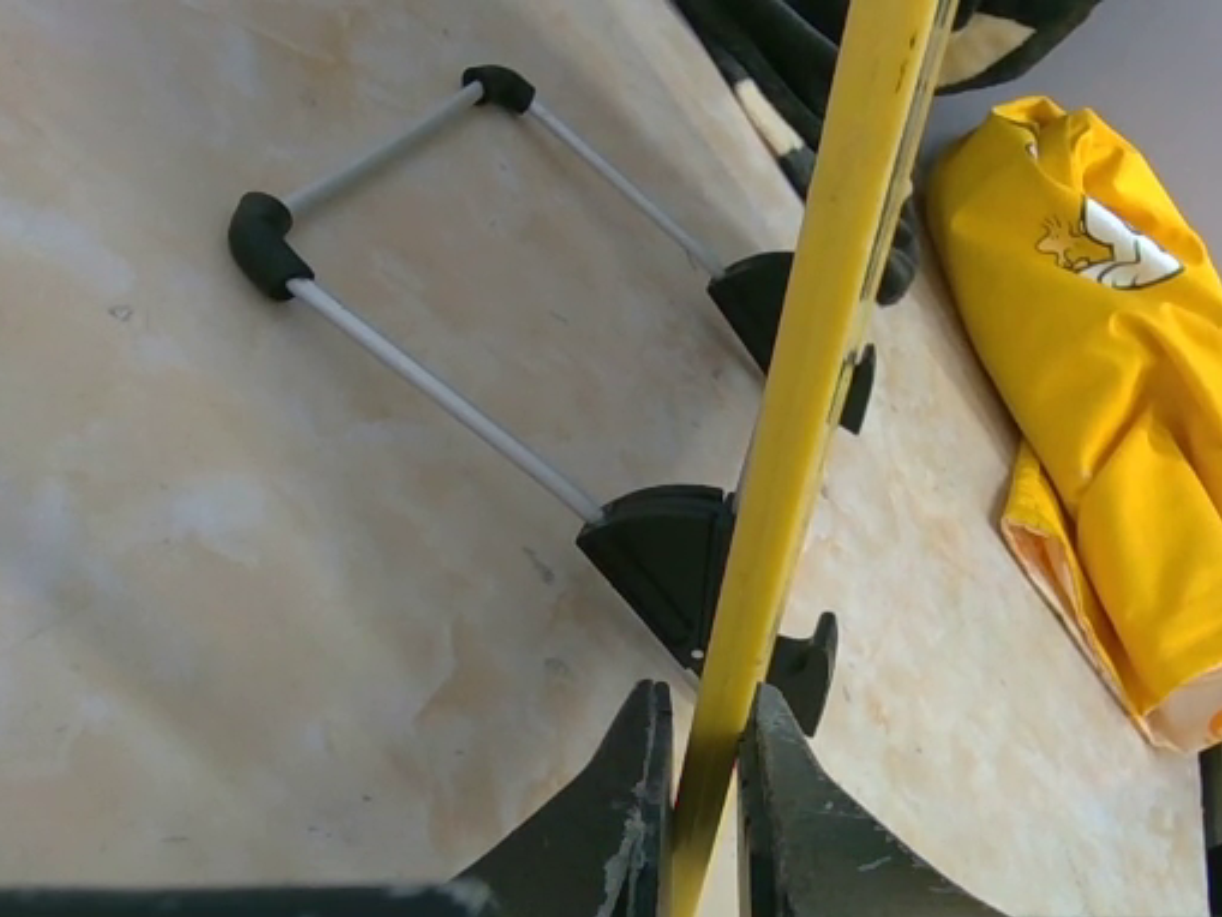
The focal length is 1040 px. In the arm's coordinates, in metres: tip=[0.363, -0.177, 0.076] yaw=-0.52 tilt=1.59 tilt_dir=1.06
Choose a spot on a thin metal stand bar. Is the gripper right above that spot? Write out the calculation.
Thin metal stand bar: at (392, 361)
Where the gripper would land: (457, 868)
Offset right in the picture ≈ -0.041 m
Offset up in the picture ≈ 0.108 m
Picture right, in the arm's axes = (cos(yaw), sin(yaw)) = (cos(-0.52), sin(-0.52)) = (0.868, -0.497)
Picture up, in the arm's axes = (-sin(yaw), cos(yaw)) = (0.497, 0.868)
Move = offset right * picture right + offset up * picture up = -0.041 * (0.868, -0.497) + 0.108 * (0.497, 0.868) = (0.018, 0.114) m
New position = tip + move = (0.363, -0.177) + (0.018, 0.114) = (0.381, -0.063) m
Length of the move = sqrt(0.018^2 + 0.114^2) = 0.115 m
Lined up (within 0.02 m)? 0.115 >= 0.02, so no
